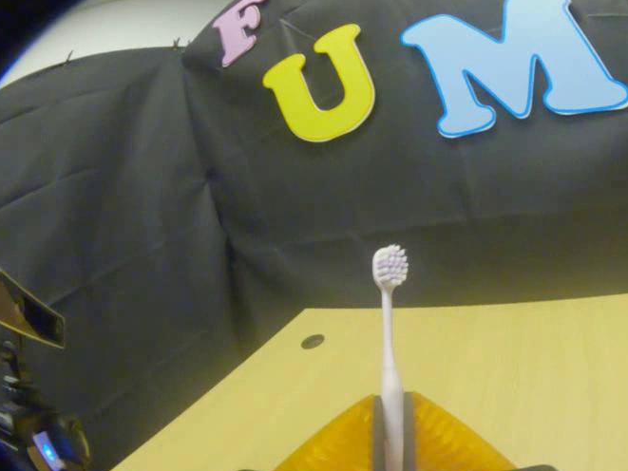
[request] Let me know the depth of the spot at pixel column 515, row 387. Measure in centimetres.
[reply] 27.4 cm.
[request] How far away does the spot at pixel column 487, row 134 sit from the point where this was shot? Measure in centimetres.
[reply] 45.6 cm.
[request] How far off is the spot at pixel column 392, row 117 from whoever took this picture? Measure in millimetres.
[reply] 573 mm.
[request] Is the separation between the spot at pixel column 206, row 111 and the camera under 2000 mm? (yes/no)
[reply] Yes.
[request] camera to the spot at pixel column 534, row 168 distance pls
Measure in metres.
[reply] 0.412 m.
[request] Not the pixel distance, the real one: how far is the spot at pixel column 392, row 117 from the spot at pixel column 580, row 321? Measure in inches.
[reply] 22.0 in.
